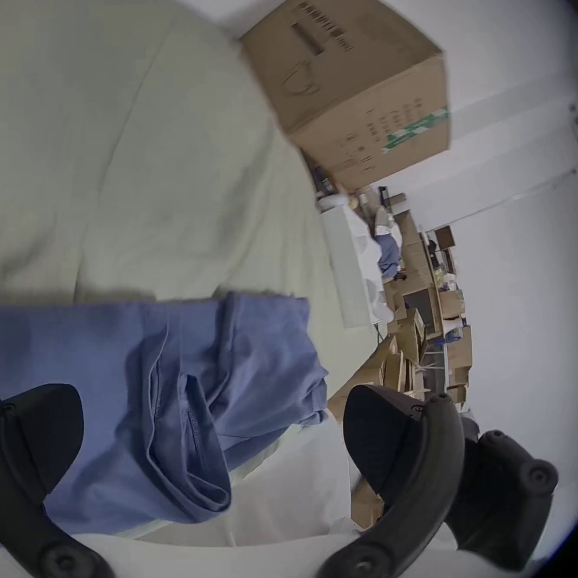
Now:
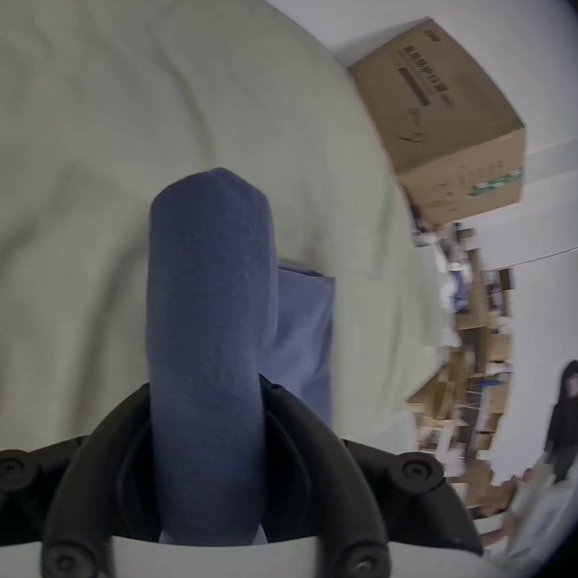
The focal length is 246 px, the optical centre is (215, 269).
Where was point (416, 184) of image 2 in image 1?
[316, 142]
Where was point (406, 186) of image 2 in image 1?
[304, 146]
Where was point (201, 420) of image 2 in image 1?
moved
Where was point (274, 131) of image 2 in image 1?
[40, 91]
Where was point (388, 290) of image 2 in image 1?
[257, 266]
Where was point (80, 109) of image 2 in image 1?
out of view
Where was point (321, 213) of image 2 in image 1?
[94, 171]
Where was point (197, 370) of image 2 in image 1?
moved
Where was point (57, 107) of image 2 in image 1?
out of view
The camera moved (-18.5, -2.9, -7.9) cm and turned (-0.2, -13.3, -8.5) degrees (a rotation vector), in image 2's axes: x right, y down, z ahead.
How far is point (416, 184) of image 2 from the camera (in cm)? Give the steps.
Match in image 1: (316, 142)
Lens distortion: too large to triangulate
Depth ≈ 58.8 cm
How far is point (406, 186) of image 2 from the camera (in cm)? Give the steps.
Match in image 1: (304, 146)
Lens distortion: too large to triangulate
Depth ≈ 61.6 cm
